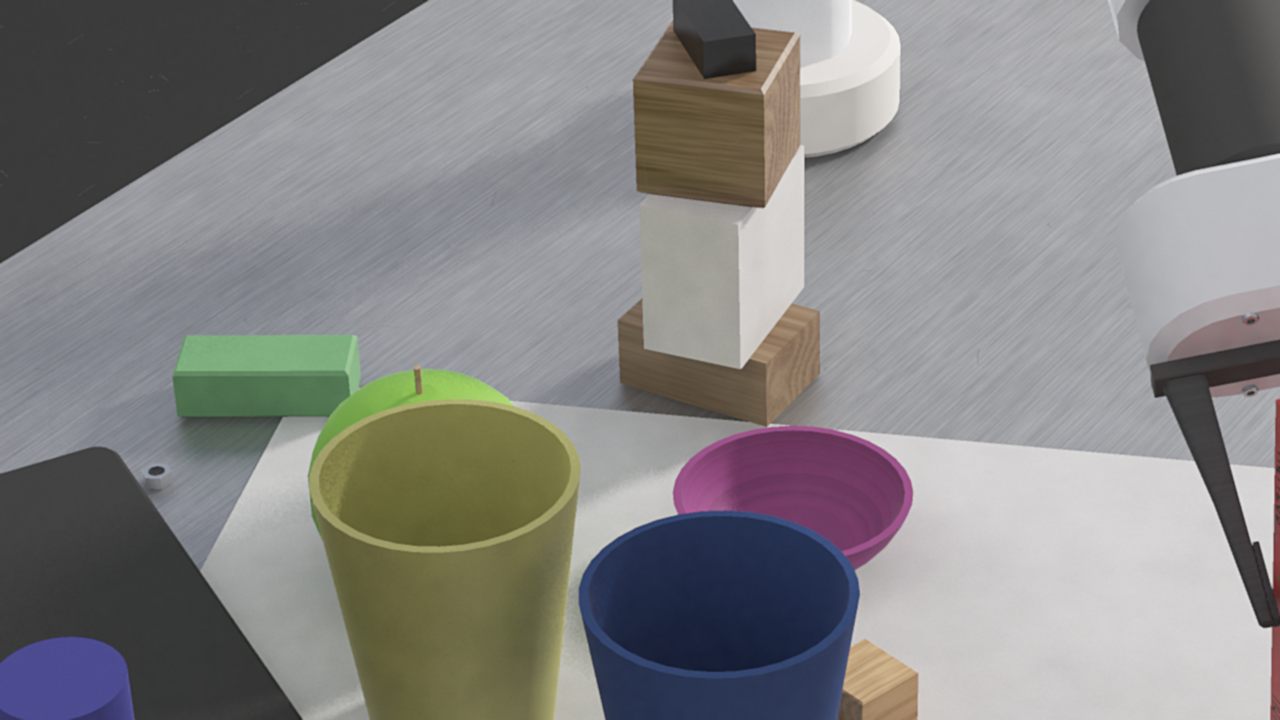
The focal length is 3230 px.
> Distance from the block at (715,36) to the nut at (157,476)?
0.259 m
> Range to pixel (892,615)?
1.098 m
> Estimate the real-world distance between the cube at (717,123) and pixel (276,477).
0.208 m
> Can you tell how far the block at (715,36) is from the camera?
1.133 m
